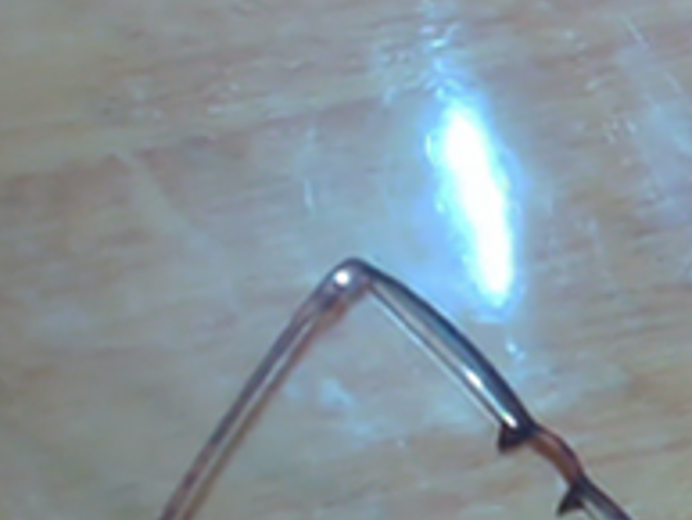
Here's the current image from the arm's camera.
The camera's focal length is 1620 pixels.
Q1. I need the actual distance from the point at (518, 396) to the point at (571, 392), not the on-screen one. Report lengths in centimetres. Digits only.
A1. 1.3

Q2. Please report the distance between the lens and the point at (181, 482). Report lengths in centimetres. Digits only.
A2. 39.6

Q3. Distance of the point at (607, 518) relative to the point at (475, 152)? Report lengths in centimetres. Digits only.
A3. 9.5

